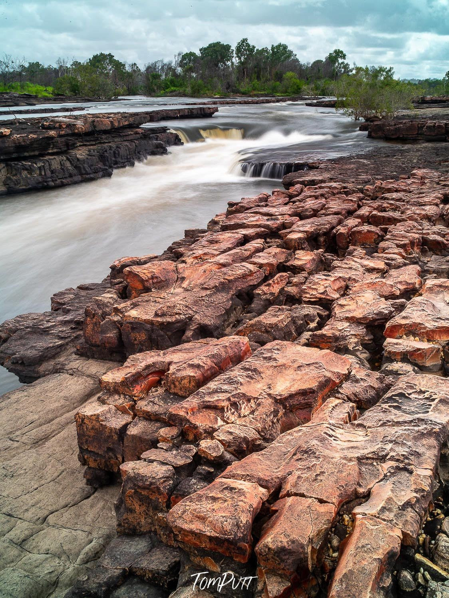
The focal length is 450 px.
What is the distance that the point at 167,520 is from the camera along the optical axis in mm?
2238

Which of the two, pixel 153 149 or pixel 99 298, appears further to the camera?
pixel 153 149

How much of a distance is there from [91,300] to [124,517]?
3.24 meters

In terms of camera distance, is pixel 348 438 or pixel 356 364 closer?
pixel 348 438

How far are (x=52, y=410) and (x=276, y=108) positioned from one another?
35.0 meters

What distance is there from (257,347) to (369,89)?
2230cm

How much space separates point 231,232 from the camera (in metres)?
6.57

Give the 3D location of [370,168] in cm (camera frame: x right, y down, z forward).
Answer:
(362, -326, 1128)

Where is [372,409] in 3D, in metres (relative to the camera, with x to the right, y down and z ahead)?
(0.93, 0.70, 2.84)

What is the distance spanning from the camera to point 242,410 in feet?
9.80

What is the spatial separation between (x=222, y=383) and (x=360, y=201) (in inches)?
230

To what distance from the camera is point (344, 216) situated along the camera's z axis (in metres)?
7.20

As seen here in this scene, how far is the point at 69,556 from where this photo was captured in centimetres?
284

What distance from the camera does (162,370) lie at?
3629mm

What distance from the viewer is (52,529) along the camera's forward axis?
3.09 metres

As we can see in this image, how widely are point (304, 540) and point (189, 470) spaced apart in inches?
38.1

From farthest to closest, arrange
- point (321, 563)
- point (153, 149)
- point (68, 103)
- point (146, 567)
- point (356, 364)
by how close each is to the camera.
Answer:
1. point (68, 103)
2. point (153, 149)
3. point (356, 364)
4. point (146, 567)
5. point (321, 563)

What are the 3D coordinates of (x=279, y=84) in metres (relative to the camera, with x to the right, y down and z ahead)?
(7.79, -30.69, 64.75)

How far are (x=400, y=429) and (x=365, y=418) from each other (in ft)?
0.80

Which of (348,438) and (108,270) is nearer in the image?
(348,438)

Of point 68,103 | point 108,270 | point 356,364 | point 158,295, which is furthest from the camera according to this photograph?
point 68,103

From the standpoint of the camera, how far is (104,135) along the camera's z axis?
17609 mm

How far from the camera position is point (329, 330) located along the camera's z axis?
3.92 metres
